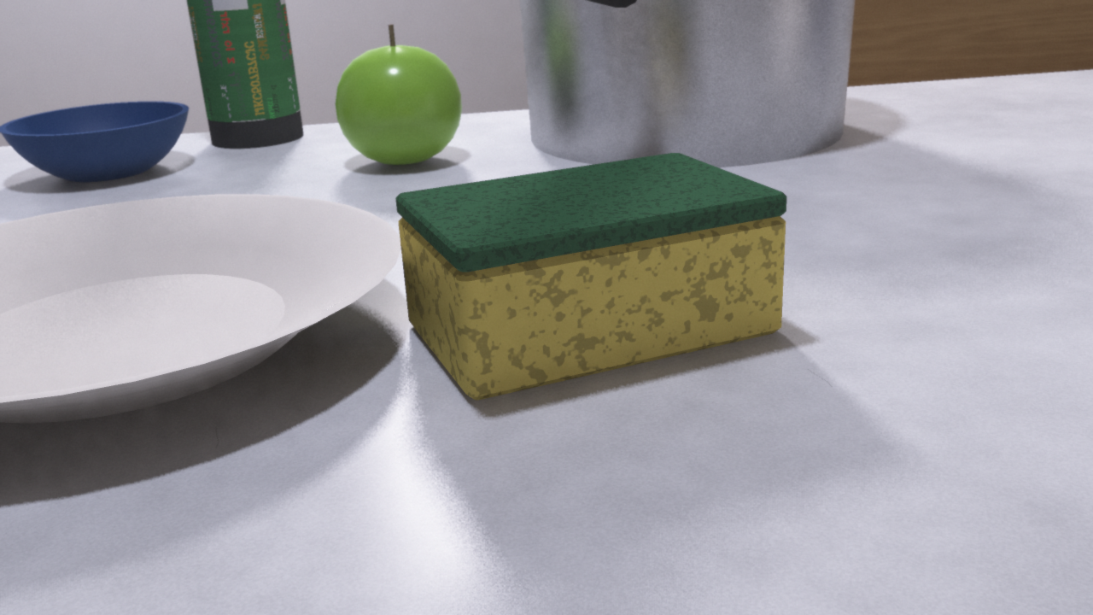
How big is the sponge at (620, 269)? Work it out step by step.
Actual span: about 10.7 cm
Opposite edges: (406, 301), (784, 245)
Span in pixels = sqrt((784 - 406)^2 + (301 - 245)^2) = 382 px
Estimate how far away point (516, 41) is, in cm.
384.2
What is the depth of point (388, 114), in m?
0.462
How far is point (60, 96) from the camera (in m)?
2.875
